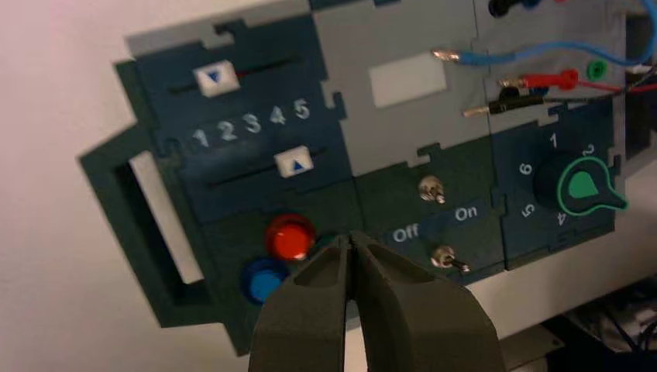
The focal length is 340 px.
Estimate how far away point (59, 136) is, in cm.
24.1
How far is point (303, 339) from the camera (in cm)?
6.9
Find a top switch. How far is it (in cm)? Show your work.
Pixel: (215, 75)
Opposite edges: (198, 84), (236, 73)
Span in pixels = √((236 − 198)² + (84 − 73)²) = 40 px
True span ≈ 2.1 cm
Distance = focal length × true span ÷ span in pixels = 340 × 2.1 ÷ 40 = 17.9 cm
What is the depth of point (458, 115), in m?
0.220
